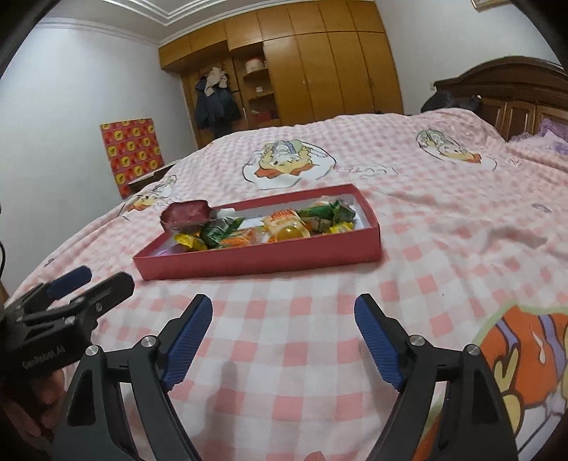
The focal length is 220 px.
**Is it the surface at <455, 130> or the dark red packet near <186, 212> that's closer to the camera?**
the dark red packet near <186, 212>

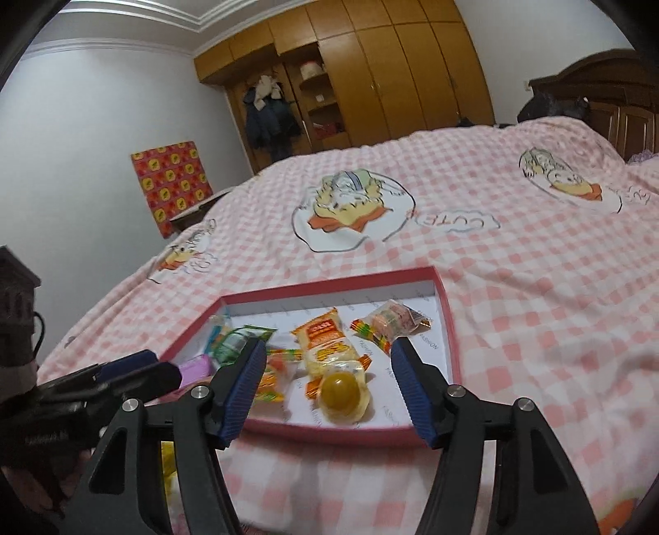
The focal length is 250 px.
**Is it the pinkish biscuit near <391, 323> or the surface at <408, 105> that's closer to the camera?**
the pinkish biscuit near <391, 323>

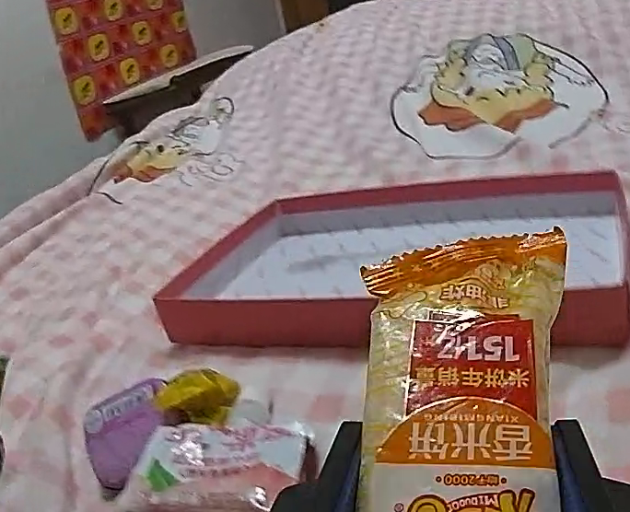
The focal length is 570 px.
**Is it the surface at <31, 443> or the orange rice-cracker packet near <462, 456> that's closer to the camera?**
the orange rice-cracker packet near <462, 456>

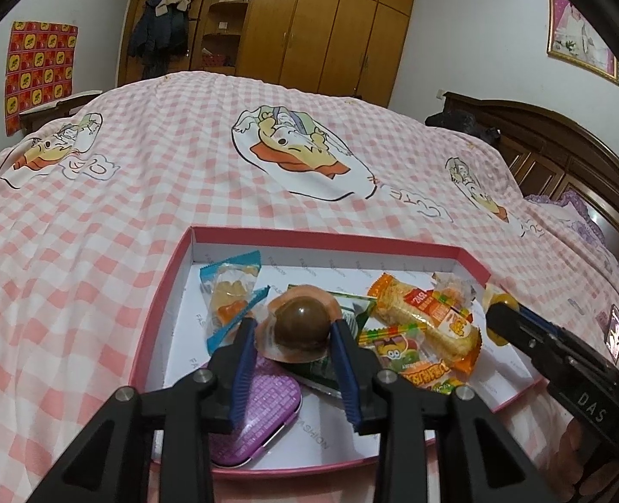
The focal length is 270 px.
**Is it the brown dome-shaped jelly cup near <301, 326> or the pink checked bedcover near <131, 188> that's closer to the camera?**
the brown dome-shaped jelly cup

